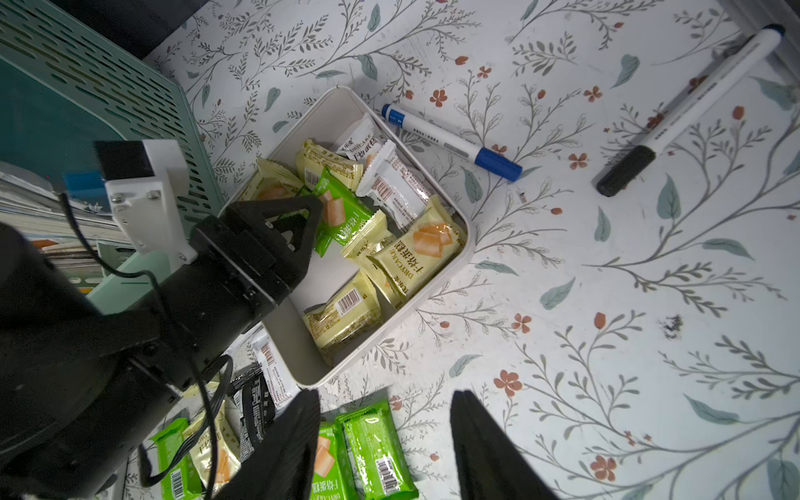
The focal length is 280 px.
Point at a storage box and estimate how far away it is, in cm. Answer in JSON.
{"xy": [340, 108], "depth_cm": 27.4}
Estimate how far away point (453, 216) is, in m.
0.245
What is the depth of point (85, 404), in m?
0.135
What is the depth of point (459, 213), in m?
0.212
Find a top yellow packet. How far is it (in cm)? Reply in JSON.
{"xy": [412, 259], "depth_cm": 22.8}
